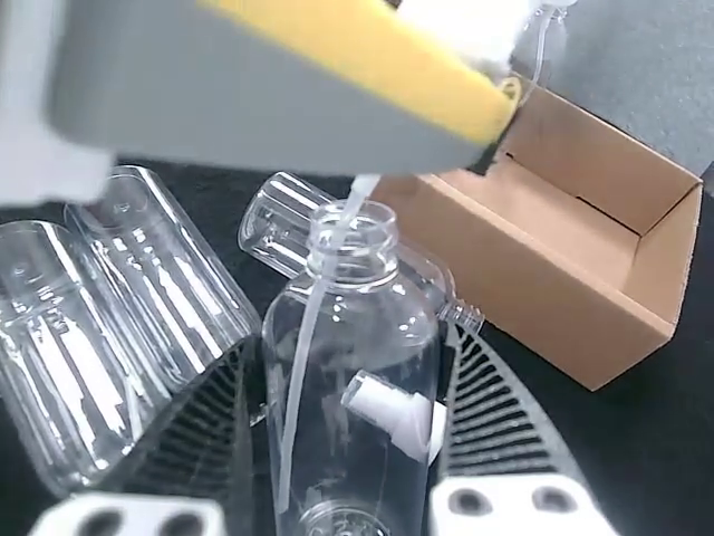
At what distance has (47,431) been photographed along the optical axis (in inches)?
6.33

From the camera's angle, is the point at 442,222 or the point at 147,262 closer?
the point at 147,262

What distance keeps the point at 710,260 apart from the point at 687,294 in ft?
0.16

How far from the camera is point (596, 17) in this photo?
594 millimetres

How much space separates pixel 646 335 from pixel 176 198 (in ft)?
0.71

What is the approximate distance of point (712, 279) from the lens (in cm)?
32.2

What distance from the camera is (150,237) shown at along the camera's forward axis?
8.03 inches

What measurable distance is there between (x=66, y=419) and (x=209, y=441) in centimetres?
9.4

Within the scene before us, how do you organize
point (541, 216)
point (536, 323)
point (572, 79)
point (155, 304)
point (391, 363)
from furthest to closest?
point (572, 79) > point (541, 216) > point (536, 323) > point (155, 304) > point (391, 363)

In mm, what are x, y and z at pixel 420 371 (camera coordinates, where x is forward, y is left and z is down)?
(123, -17, 27)

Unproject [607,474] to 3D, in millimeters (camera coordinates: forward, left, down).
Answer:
(217, -109, 91)

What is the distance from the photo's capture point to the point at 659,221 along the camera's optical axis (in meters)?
0.34

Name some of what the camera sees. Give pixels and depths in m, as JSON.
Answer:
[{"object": "bottle", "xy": [347, 336], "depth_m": 0.120}]

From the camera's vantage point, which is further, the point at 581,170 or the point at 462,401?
the point at 581,170

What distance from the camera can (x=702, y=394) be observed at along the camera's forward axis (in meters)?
0.26

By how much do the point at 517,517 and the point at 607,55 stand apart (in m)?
0.67

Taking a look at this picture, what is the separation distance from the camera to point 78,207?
0.20 meters

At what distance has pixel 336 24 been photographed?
91 millimetres
